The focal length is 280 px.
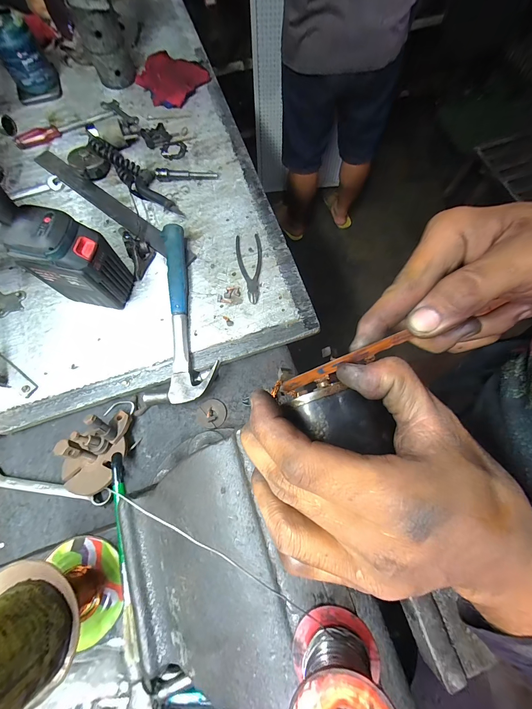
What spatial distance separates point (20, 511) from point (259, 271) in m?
0.578

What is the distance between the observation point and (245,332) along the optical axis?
1.684 ft

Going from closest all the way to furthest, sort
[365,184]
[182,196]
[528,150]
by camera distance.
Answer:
[182,196] < [528,150] < [365,184]

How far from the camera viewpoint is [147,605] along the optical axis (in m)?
0.261

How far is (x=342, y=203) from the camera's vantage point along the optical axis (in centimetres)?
162.8

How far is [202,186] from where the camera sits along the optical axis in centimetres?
61.9

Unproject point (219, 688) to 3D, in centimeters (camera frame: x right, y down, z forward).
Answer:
(-3.3, 23.7, 20.0)

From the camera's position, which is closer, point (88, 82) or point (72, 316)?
point (72, 316)

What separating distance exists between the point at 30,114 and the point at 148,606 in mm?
1027

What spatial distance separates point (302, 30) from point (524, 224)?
3.611ft

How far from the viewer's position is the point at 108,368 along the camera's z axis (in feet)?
1.619

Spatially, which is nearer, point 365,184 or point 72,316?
point 72,316

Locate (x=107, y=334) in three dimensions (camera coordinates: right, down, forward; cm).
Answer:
(-28.7, -3.7, 51.2)

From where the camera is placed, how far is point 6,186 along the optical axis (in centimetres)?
61.9

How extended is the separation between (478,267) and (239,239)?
1.599ft

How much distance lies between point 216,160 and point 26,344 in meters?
0.546

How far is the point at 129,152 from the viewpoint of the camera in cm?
64.5

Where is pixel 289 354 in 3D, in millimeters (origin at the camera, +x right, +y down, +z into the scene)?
(44, 0, 531)

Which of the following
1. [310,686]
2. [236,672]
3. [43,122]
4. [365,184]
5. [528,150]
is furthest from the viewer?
[365,184]

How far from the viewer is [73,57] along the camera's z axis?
0.735 m

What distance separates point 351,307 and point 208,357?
4.240 ft

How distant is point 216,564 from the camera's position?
0.215 m

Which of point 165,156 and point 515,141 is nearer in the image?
point 165,156
